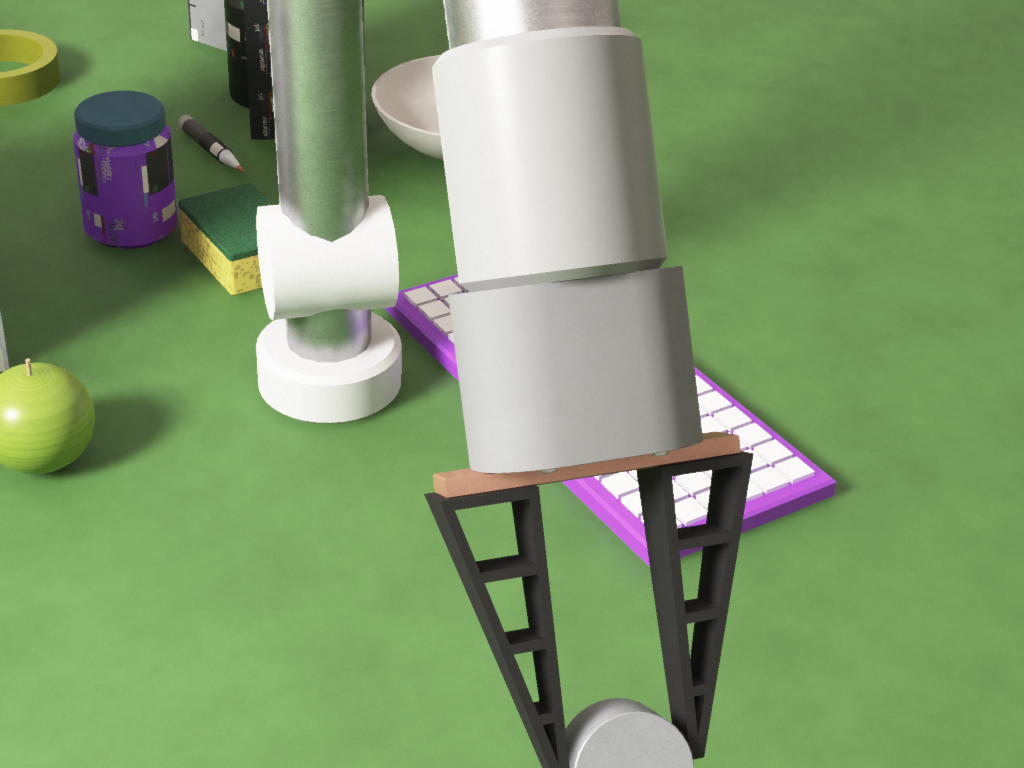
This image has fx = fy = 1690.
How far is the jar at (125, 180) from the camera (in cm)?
114.4
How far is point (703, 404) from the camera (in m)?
1.020
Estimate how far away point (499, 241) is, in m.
0.481
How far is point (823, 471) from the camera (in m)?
0.975
